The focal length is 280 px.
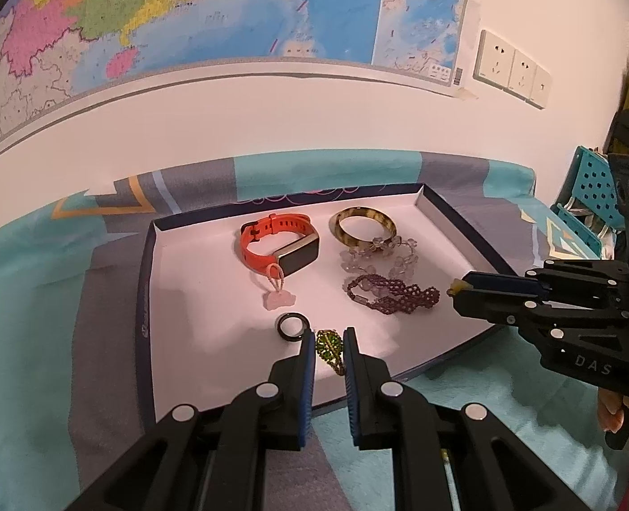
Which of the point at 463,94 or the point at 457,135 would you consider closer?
the point at 463,94

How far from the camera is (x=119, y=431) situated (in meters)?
0.111

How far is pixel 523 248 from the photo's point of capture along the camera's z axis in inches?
11.04

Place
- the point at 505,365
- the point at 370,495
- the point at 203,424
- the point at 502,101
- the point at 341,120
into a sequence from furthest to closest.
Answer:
1. the point at 502,101
2. the point at 341,120
3. the point at 505,365
4. the point at 370,495
5. the point at 203,424

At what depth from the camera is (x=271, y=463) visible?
118 mm

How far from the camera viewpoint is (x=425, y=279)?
0.227 m

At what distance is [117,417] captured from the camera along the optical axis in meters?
0.118

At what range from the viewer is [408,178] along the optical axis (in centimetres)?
36.4

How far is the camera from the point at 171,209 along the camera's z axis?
279 mm

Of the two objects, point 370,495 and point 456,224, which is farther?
point 456,224

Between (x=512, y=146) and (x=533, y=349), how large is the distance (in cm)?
43.4

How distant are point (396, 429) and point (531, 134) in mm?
635

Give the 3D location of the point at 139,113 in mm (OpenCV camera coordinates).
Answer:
(-183, -149, 216)

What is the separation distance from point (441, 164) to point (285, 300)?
322mm

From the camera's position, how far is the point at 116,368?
5.58 inches

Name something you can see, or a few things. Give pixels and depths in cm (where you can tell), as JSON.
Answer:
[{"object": "green brooch", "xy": [328, 348], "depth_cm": 12.1}, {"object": "tray", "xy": [191, 300], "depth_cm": 19.0}, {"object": "ring", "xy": [293, 327]}]

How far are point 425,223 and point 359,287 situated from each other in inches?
5.21

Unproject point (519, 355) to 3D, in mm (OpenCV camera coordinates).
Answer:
(170, 82, 172)
